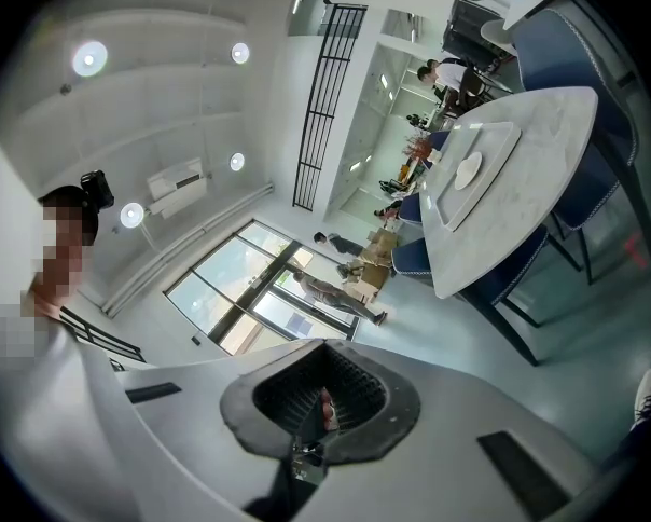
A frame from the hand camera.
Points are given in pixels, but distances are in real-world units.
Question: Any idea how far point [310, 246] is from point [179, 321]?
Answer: approx 3.59 metres

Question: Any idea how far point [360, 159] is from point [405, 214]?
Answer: approx 5.08 metres

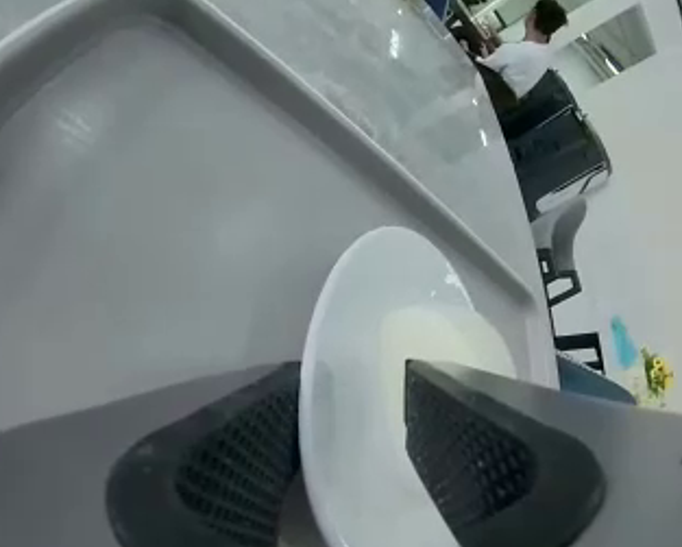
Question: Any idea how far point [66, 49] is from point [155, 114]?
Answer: approx 0.04 metres

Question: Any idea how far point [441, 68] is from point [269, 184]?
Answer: approx 0.43 metres

